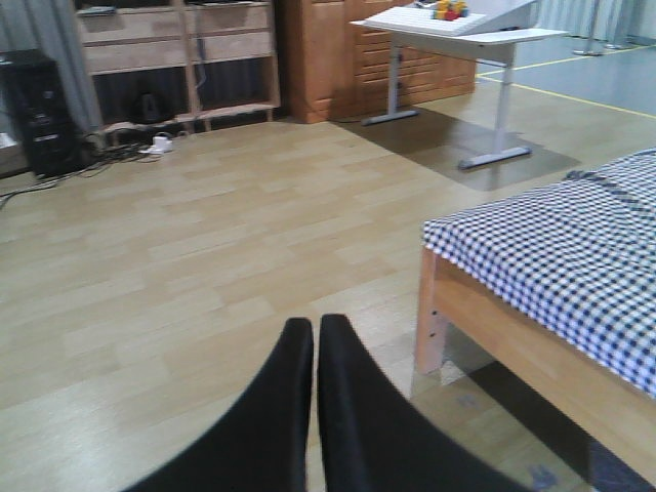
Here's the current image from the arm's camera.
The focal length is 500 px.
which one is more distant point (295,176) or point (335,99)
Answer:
point (335,99)
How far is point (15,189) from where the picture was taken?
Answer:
2.64 m
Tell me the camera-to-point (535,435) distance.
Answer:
1.21 m
